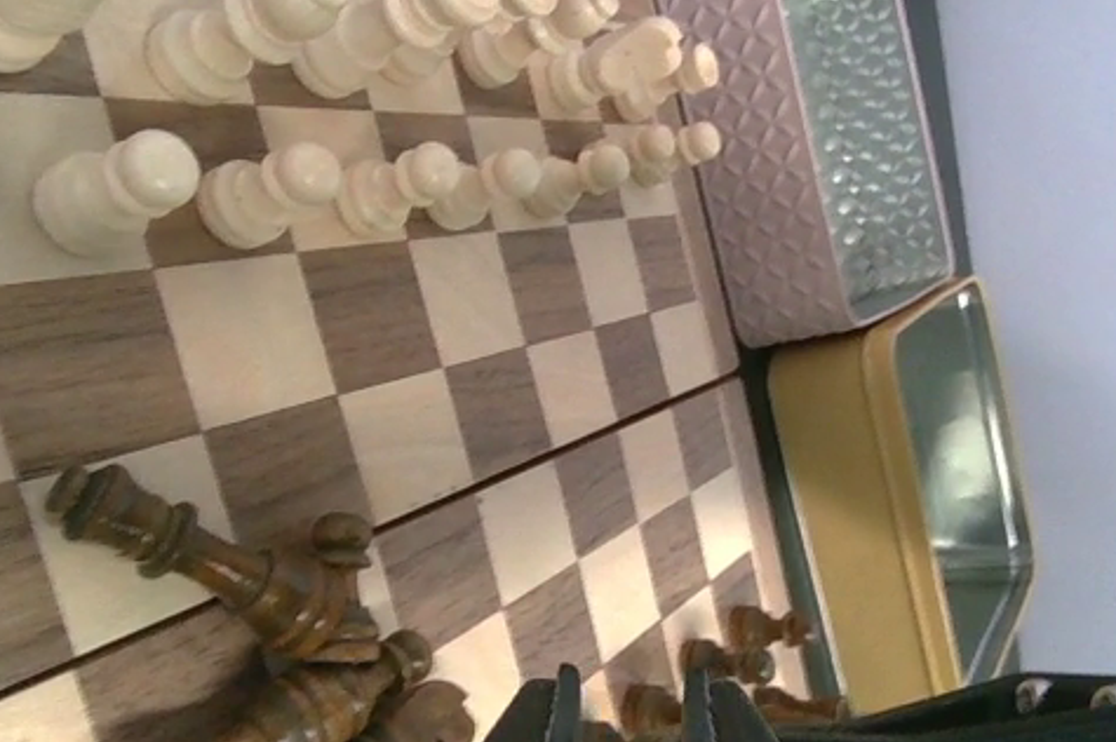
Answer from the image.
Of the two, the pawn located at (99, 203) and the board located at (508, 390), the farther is the board.
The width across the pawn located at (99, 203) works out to 1.4 cm.
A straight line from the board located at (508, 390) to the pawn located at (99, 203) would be 10.6 cm long.
